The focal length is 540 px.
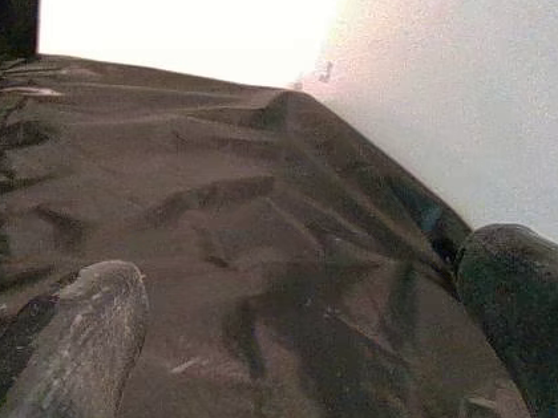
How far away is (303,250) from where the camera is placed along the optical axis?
36.0 cm

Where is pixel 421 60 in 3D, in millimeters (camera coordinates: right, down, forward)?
(132, -138, 505)

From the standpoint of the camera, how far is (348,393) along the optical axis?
10.35 inches

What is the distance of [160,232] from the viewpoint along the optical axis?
0.335 meters

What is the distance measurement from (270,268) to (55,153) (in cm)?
18.3

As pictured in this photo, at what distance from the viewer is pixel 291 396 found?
25.4 centimetres

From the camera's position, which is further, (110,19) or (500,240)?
(110,19)

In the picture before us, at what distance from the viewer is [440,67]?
485 mm

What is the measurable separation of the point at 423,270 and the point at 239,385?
0.174 metres

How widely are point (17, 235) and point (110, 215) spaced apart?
57 mm

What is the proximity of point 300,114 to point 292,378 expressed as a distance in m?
0.355

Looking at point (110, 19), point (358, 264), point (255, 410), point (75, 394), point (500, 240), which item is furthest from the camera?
point (110, 19)

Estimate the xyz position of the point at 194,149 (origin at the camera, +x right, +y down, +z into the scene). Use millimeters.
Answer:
(-69, -49, 445)

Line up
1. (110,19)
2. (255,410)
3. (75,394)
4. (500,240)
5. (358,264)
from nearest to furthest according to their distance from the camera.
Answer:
(75,394), (500,240), (255,410), (358,264), (110,19)

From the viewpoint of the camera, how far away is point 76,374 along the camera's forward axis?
68 mm

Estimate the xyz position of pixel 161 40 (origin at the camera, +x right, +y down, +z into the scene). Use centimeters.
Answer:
(-13.6, -19.6, 62.4)

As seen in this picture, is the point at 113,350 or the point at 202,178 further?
the point at 202,178

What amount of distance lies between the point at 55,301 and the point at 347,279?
0.280 metres

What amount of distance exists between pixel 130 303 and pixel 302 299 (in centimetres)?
23.3

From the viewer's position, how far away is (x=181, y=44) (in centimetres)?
63.6

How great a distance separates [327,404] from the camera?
25.5cm

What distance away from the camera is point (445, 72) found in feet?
1.575

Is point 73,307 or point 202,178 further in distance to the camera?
point 202,178
